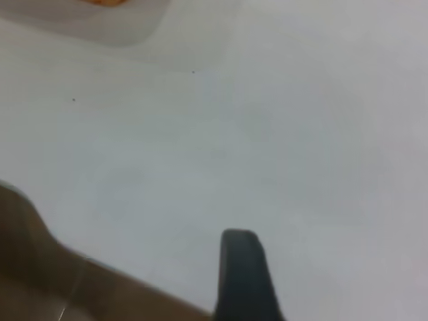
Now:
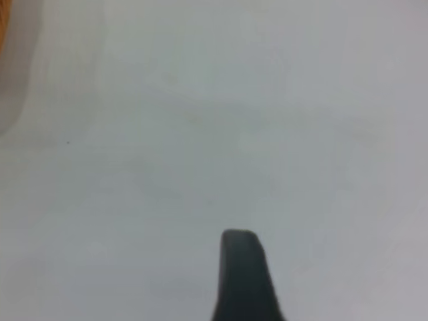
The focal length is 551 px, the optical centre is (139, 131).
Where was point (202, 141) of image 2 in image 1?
[330, 110]
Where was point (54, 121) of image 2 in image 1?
[186, 46]
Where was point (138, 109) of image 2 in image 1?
[274, 58]
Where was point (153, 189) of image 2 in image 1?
[264, 143]
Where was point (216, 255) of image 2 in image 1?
[310, 228]
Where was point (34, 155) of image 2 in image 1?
[157, 74]
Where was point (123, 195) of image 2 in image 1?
[233, 139]
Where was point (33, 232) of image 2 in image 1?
[137, 148]
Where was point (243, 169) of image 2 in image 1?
[365, 151]
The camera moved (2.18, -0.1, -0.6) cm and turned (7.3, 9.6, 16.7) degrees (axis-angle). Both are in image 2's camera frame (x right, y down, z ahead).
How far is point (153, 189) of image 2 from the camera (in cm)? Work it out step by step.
Same point in image 1: (264, 143)
Lens distortion: small
With the camera's turn undone = (264, 143) rotated by (-7.3, -9.6, -16.7) degrees = (180, 189)
Parallax in x = 180 - 153 = 27 px
Pixels from centre = 180 - 139 = 41 px
Depth = (focal length * move right - pixels from centre * move ahead) / parallax = (551 * 2.18 - 41 * (-0.6)) / 27 = (1201.18 - (-24.6)) / 27 = 1225.78 / 27 = 45.4 cm
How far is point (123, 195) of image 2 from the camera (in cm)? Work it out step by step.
Same point in image 1: (233, 139)
Lens distortion: small
With the camera's turn undone = (233, 139) rotated by (-7.3, -9.6, -16.7) degrees = (150, 194)
Parallax in x = 150 - 123 = 27 px
Pixels from centre = 150 - 139 = 11 px
Depth = (focal length * move right - pixels from centre * move ahead) / parallax = (551 * 2.18 - 11 * (-0.6)) / 27 = (1201.18 - (-6.6)) / 27 = 1207.78 / 27 = 44.7 cm
